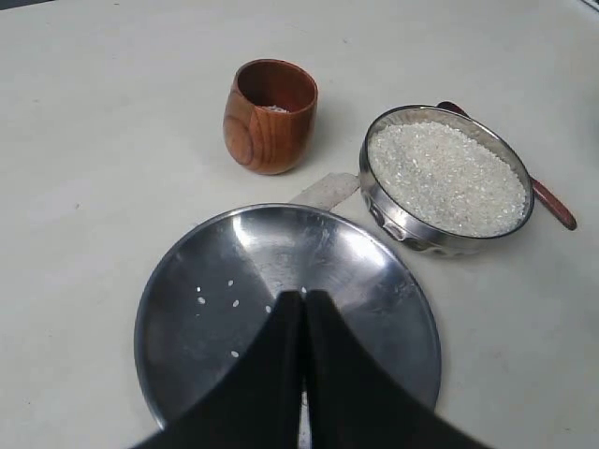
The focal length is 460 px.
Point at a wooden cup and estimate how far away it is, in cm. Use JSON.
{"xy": [267, 140], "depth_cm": 35.4}
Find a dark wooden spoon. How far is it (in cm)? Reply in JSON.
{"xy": [546, 196], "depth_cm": 44.5}
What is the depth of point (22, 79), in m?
0.408
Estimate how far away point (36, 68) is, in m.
0.418
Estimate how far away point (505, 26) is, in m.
0.675
